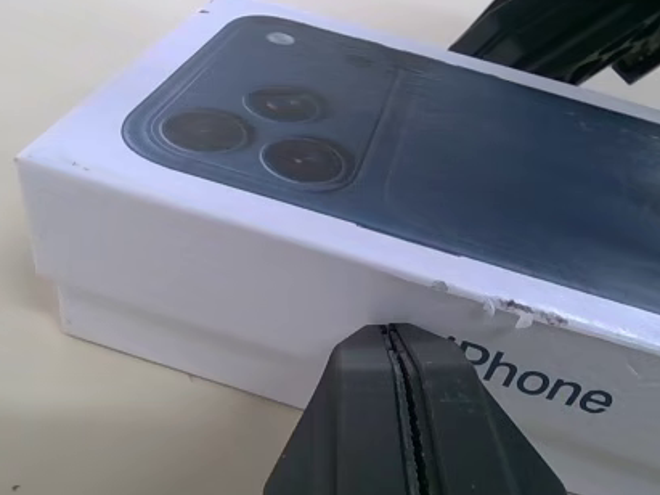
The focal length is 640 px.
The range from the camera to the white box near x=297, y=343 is 10.6 cm.
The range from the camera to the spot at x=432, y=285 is 9.1 cm.
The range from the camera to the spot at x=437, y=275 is 9.2 cm.
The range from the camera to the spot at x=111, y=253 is 10.7 cm.
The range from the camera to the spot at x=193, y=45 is 14.3 cm.
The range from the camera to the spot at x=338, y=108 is 13.0 cm.
